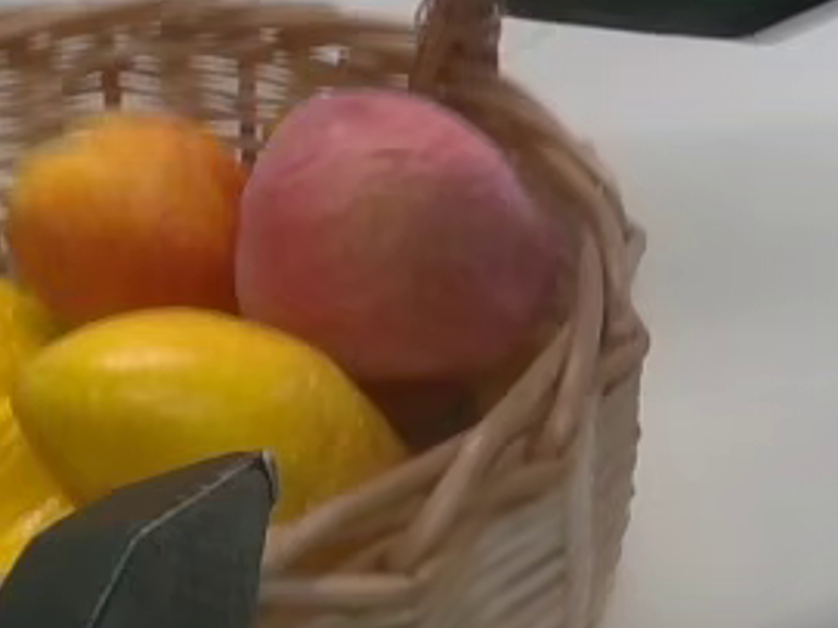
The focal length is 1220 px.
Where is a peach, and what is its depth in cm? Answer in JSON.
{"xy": [403, 249], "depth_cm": 21.8}
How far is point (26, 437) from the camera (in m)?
0.200
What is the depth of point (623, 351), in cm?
21.6
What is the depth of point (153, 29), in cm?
28.6
